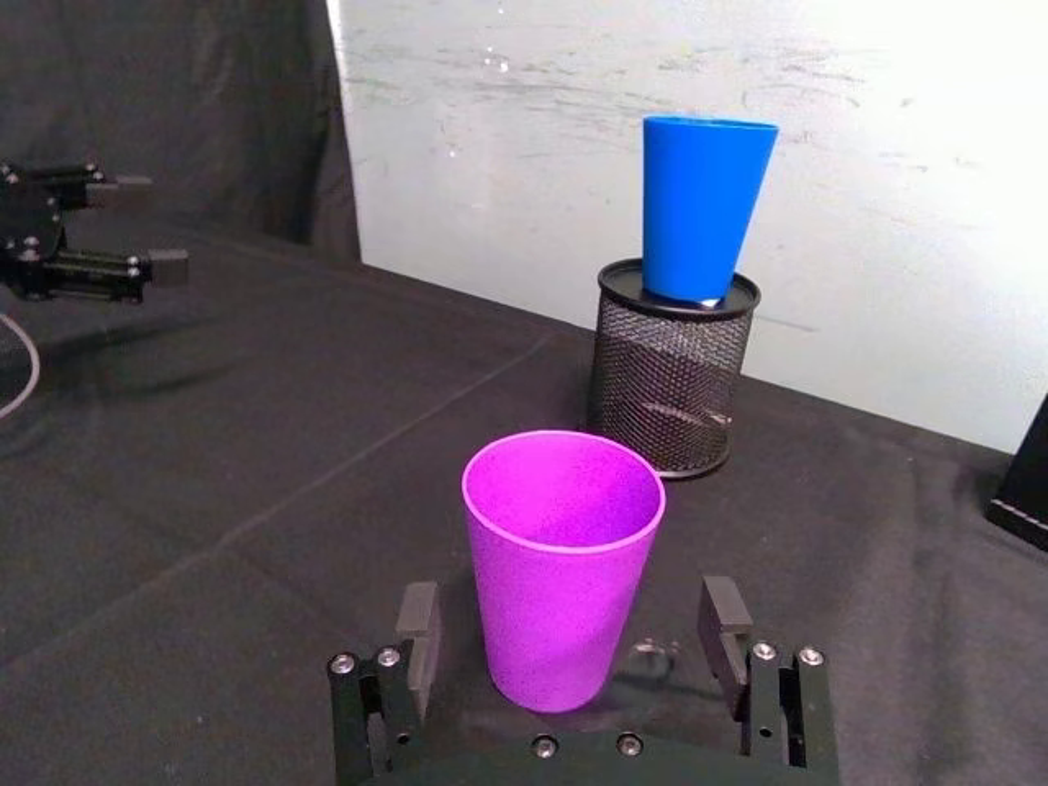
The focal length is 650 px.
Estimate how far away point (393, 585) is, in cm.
27.2
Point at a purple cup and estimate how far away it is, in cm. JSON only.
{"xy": [565, 506], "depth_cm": 24.0}
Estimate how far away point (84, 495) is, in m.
0.315
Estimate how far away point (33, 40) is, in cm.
67.7
